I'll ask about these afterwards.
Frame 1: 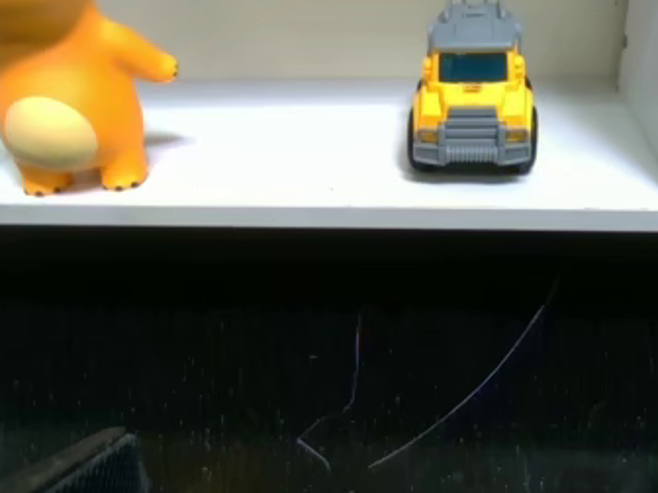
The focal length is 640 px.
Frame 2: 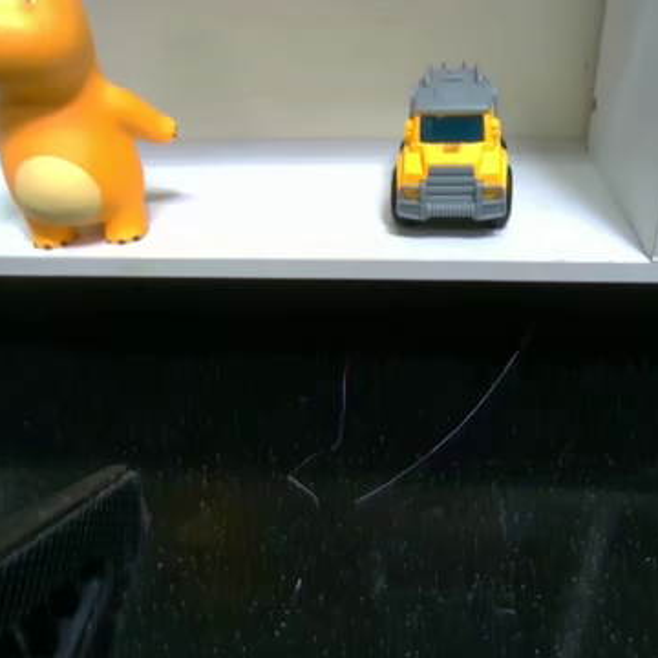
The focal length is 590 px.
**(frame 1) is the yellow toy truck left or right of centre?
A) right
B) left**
A) right

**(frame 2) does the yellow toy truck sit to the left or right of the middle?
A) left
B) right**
B) right

